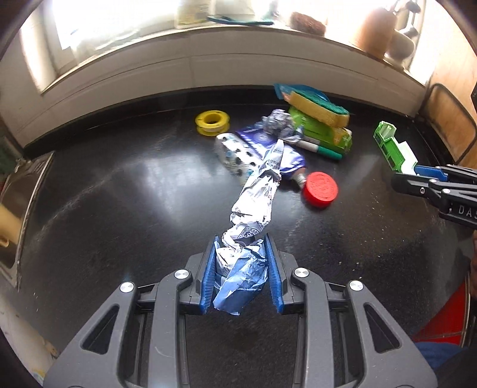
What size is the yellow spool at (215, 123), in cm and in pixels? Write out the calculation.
Actual span ≈ 5.9 cm
Edges: (195, 123), (229, 123)
Span in the image = 229 - 195 = 34 px
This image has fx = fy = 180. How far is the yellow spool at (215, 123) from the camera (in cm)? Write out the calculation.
Depth = focal length · actual span / span in the image = 180 · 5.9 / 34 = 31.2 cm
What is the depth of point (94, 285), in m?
0.17
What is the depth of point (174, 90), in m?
0.33
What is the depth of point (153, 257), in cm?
20.0
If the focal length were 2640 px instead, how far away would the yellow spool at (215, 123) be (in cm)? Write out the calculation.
Depth = focal length · actual span / span in the image = 2640 · 5.9 / 34 = 458.1 cm
